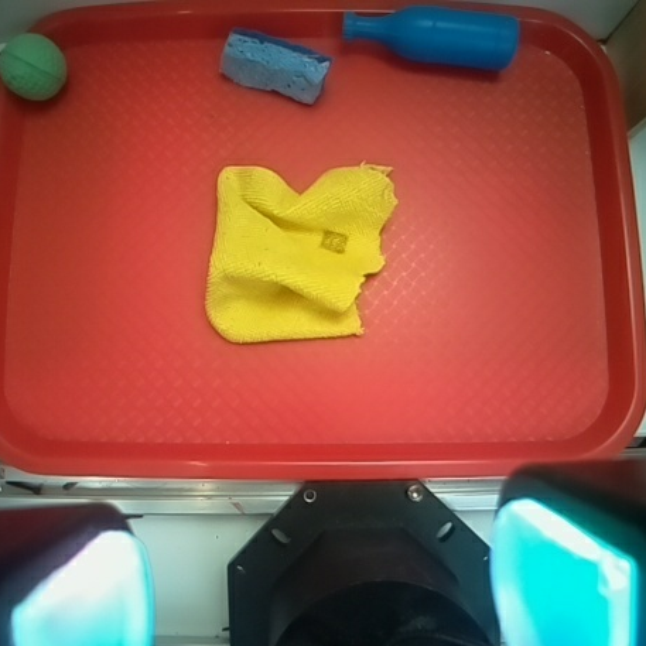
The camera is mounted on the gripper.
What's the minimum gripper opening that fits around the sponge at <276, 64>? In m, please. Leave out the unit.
0.033

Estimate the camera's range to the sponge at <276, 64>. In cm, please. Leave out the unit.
28.9

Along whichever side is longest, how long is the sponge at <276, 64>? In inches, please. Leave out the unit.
2.7

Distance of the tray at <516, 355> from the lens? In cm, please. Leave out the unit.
29.3

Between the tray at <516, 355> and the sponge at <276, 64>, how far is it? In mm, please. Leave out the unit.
239

